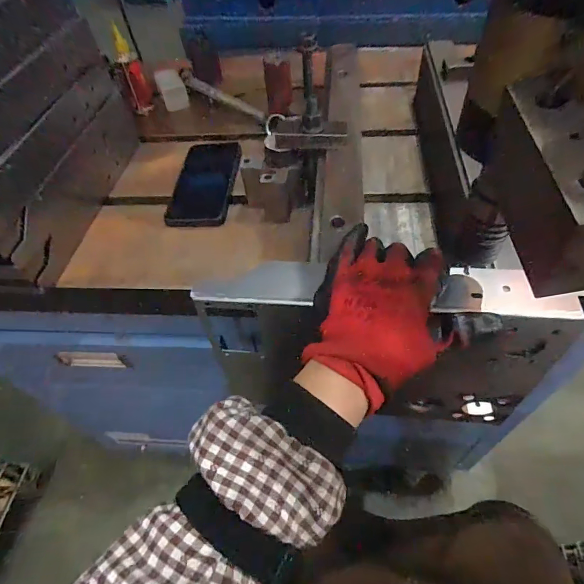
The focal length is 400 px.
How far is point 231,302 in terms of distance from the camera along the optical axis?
32.9cm

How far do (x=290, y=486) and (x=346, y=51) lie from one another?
60.9cm

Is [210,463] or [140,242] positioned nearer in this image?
[210,463]

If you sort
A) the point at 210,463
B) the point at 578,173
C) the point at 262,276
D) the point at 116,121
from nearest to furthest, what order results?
the point at 578,173, the point at 210,463, the point at 262,276, the point at 116,121

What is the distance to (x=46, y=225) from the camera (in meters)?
0.45

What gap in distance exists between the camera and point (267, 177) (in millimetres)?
457

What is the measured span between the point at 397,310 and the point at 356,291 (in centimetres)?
3.4

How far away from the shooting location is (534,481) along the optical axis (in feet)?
3.25

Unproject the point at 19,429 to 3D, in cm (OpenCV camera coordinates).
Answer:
(-105.9, 53.5, 153.7)

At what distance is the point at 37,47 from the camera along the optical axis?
1.366 ft

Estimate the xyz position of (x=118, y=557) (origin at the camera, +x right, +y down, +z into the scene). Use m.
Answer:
(-0.092, 0.141, 0.210)

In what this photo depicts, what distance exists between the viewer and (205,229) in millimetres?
507

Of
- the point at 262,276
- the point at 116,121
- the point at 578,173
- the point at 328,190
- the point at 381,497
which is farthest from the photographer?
the point at 381,497

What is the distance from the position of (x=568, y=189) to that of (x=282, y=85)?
55.0cm

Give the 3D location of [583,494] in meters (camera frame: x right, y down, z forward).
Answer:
(0.704, 0.488, 0.956)

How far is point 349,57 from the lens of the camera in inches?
23.22

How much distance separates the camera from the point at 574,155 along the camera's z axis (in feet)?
0.42

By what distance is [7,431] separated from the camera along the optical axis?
58.18 inches

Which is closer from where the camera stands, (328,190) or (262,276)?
(262,276)

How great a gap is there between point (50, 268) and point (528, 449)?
1.13 metres

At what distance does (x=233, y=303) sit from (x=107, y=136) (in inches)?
14.83

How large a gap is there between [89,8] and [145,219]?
56.2 cm

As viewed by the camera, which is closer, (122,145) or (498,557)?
(498,557)
